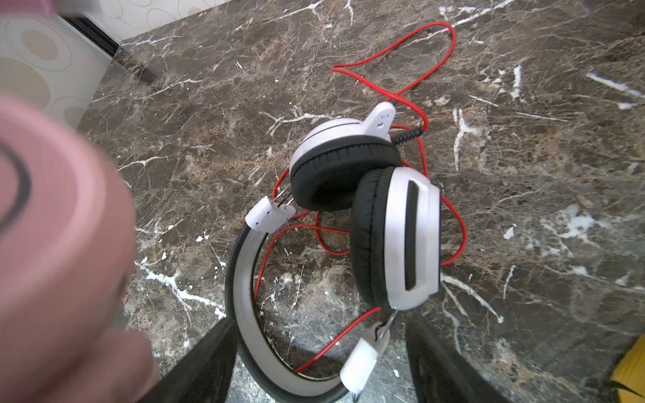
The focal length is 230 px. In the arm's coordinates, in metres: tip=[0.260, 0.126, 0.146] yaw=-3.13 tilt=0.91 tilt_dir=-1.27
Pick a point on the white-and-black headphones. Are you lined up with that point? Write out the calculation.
White-and-black headphones: at (394, 237)
Where the gripper would land if lowered straight down: (370, 311)
Gap right in the image ≈ 0.032 m
Gap up in the image ≈ 0.042 m
Image right, in the arm's axes = (cos(yaw), sin(yaw)) = (cos(-3.13), sin(-3.13)) = (-1.000, -0.012)
Image up, in the arm's axes = (-sin(yaw), cos(yaw)) = (0.012, -1.000)
Move = gap right * image right + gap up * image up = 0.032 * (-1.000, -0.012) + 0.042 * (0.012, -1.000) = (-0.031, -0.042) m
Target = tip + move = (0.260, 0.126) + (-0.031, -0.042) = (0.229, 0.084) m
Distance to move = sqrt((-0.031)^2 + (-0.042)^2) = 0.052 m
Lined up (within 0.02 m)? 0.052 >= 0.02, so no
